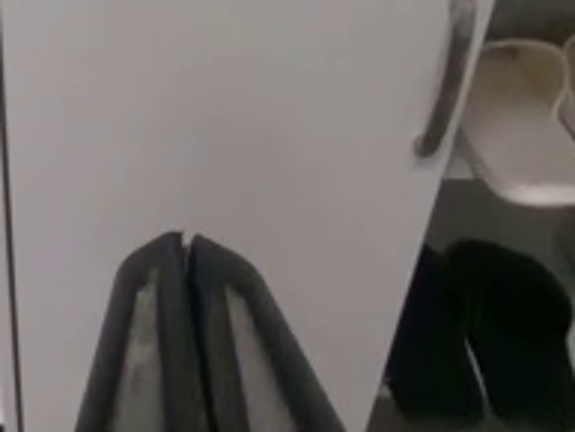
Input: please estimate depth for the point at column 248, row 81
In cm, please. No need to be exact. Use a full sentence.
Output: The range from the camera to the point at column 248, row 81 is 54cm.
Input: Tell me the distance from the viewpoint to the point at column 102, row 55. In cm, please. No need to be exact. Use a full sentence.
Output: The distance between the lens and the point at column 102, row 55 is 51cm.
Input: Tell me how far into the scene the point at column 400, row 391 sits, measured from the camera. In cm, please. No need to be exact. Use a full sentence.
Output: In camera coordinates, the point at column 400, row 391 has a depth of 81cm.
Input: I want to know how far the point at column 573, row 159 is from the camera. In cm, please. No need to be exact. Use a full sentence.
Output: From where the picture was taken, the point at column 573, row 159 is about 70cm away.
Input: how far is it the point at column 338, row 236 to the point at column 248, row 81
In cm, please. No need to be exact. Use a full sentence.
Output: The distance from the point at column 338, row 236 to the point at column 248, row 81 is 13cm.
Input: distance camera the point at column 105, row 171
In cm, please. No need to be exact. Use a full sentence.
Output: The point at column 105, row 171 has a depth from the camera of 56cm.
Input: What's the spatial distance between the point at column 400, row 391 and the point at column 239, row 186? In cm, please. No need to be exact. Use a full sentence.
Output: The distance from the point at column 400, row 391 to the point at column 239, row 186 is 30cm.
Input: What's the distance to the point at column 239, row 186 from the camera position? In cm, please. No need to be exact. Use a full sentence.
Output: Measured from the camera, the point at column 239, row 186 is 58cm away.
